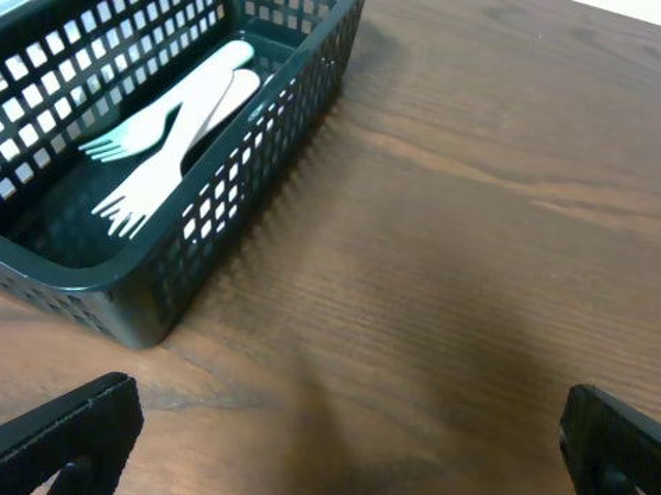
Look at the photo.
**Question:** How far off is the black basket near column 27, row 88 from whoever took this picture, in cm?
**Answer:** In camera coordinates, the black basket near column 27, row 88 has a depth of 21.4 centimeters.

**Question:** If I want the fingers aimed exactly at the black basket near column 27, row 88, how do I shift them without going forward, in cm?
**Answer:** The alignment correction needed for the black basket near column 27, row 88 in the gripper's own frame is 15.4 centimeters to the left and 5.2 centimeters up.

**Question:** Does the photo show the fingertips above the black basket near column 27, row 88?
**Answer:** No.

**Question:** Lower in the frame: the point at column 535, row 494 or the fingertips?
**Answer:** The point at column 535, row 494 is lower in the frame.

